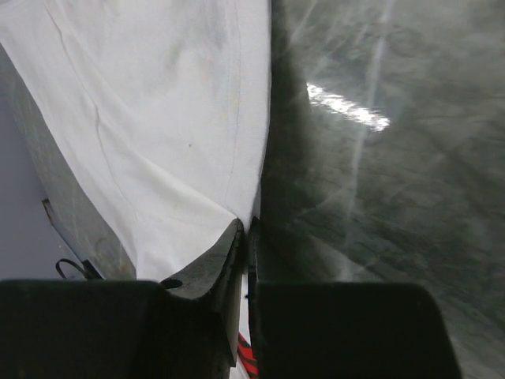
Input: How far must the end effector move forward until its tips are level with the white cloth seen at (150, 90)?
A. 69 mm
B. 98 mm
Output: A. 69 mm
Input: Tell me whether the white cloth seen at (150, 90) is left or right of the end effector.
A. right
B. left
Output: B. left
